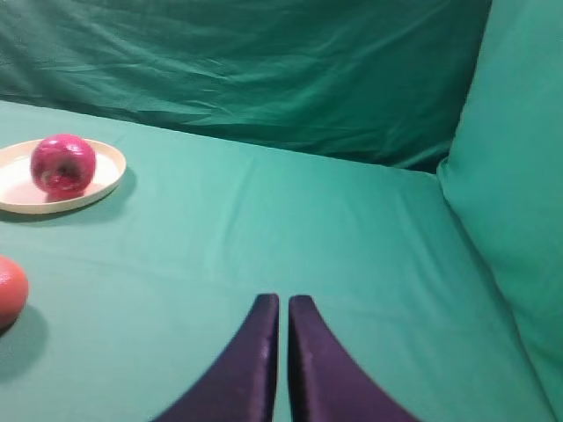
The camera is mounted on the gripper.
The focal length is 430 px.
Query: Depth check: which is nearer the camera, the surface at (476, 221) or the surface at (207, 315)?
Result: the surface at (207, 315)
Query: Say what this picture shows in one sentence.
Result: A dark two-fingered gripper points over a green surface with a pale plate holding a round red fruit, and another red, rounded object sits at the left edge.
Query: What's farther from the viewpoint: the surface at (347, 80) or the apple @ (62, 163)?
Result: the surface at (347, 80)
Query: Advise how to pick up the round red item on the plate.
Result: Grip its sides gently to avoid bruising.
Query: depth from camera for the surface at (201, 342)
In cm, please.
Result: 39.8 cm
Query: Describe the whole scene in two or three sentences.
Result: A flat green surface fills most of the view, with green material rising behind it and along the right side. On the left, a dark red, apple-like fruit rests on a pale plate, and a second red, rounded object is partly cut off by the edge of the frame. Two dark gripper fingers reach in from the bottom, with nothing held between them.
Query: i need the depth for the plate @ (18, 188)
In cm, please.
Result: 56.5 cm
